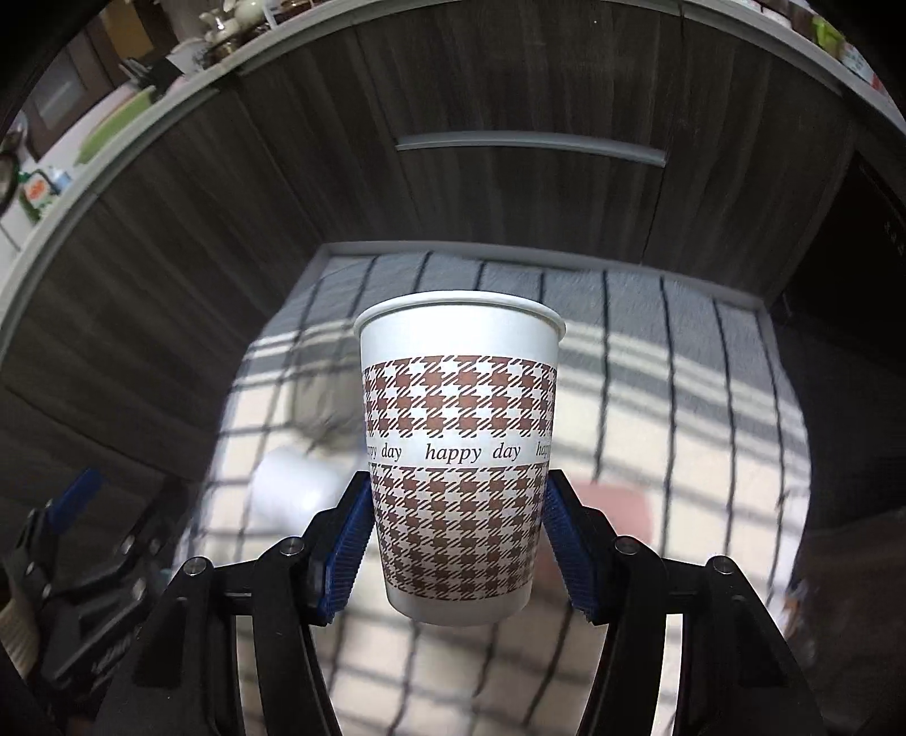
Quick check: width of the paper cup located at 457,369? Approx. 5.3 cm
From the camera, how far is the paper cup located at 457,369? Approx. 8.7 cm
